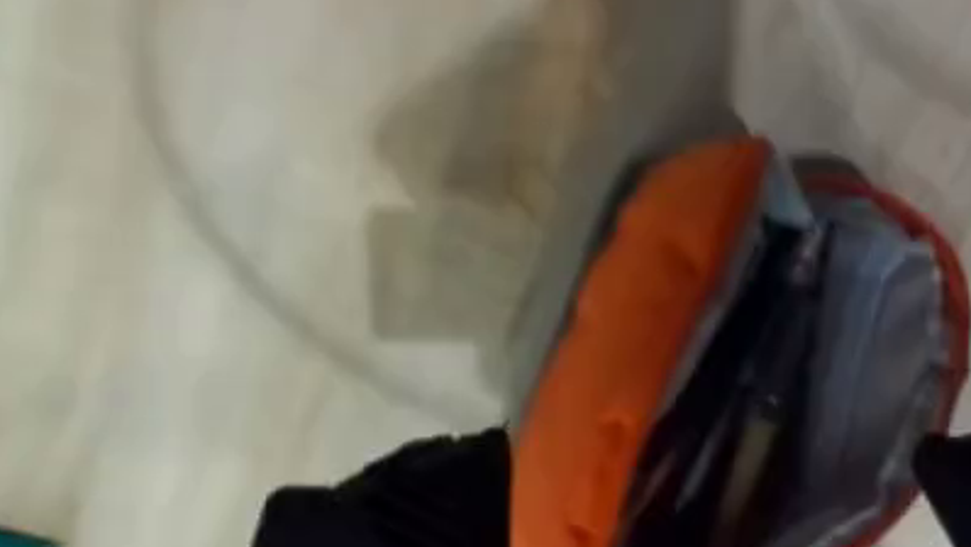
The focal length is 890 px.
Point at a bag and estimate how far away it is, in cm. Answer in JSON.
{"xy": [755, 369], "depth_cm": 28.9}
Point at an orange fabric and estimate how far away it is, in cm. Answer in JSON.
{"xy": [657, 269], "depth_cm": 24.3}
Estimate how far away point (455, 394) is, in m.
0.330
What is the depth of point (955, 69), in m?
0.289
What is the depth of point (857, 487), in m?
0.253
